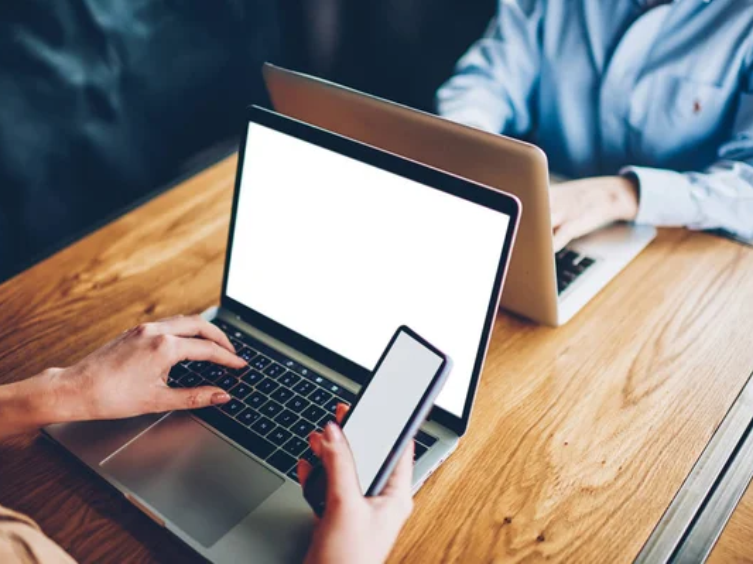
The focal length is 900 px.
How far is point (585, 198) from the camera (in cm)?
98.9
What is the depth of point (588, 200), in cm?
98.9
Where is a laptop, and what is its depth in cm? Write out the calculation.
Position in the image: (486, 166)
Endpoints: (266, 64), (611, 279)
Span in pixels = sqrt((611 - 266)**2 + (279 - 64)**2) = 407 px
Real span ~ 39.0 cm
Depth = focal length * real span / span in pixels = 900 * 39.0 / 407 = 86.2 cm
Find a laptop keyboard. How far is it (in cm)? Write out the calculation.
Position in the image: (270, 402)
Endpoints: (177, 365), (417, 458)
Span in pixels = sqrt((417 - 177)**2 + (458 - 365)**2) = 257 px
Real span ~ 23.0 cm
Depth = focal length * real span / span in pixels = 900 * 23.0 / 257 = 80.5 cm
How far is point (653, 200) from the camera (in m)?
1.012
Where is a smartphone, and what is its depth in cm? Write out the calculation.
Position in the image: (387, 413)
Endpoints: (321, 515), (430, 344)
Span in pixels = sqrt((430 - 321)**2 + (515 - 344)**2) = 203 px
Real span ~ 15.2 cm
Depth = focal length * real span / span in pixels = 900 * 15.2 / 203 = 67.4 cm
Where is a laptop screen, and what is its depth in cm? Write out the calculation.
Position in the image: (362, 255)
Endpoints: (240, 192), (483, 317)
Span in pixels = sqrt((483 - 240)**2 + (317 - 192)**2) = 273 px
Real span ~ 24.3 cm
Depth = focal length * real span / span in pixels = 900 * 24.3 / 273 = 80.1 cm
